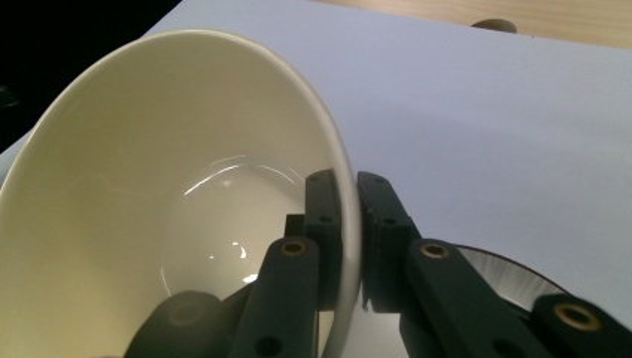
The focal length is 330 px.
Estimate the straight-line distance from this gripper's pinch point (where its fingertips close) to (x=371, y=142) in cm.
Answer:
18.6

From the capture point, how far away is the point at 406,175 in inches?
10.27

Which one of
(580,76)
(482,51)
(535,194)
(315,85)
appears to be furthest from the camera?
(315,85)

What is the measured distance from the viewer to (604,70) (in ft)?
0.83

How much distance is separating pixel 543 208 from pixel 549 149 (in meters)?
0.05

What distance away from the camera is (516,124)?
253 millimetres

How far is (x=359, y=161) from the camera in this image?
0.928 ft

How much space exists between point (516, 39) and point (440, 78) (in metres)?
0.08

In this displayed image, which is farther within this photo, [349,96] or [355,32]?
[355,32]

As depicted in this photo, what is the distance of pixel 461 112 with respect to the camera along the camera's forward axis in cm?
27.6

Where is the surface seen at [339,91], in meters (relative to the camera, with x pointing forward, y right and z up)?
(0.339, 0.025, 0.091)

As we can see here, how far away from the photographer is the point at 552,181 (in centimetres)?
22.1

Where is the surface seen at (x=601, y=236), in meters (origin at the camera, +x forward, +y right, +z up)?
(0.195, 0.174, -0.035)

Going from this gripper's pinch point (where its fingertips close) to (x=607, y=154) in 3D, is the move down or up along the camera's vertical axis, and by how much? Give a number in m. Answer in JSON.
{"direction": "up", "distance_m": 0.023}

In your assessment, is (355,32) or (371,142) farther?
(355,32)

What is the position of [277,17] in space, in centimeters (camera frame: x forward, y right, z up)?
(46.2, -5.4, 23.1)

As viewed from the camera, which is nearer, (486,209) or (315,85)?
(486,209)

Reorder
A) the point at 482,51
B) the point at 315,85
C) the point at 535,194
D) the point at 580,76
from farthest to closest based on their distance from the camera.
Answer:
the point at 315,85 > the point at 482,51 > the point at 580,76 > the point at 535,194

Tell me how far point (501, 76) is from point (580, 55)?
6.1cm

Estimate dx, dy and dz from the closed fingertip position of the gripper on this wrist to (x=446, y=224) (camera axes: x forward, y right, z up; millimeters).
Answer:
(117, 84, -26)

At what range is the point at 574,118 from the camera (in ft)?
0.79

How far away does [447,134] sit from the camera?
0.27m

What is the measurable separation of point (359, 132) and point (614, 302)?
20.7 cm

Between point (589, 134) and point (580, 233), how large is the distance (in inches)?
3.09

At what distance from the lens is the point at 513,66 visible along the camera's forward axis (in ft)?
0.93

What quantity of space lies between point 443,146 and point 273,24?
12.49 inches
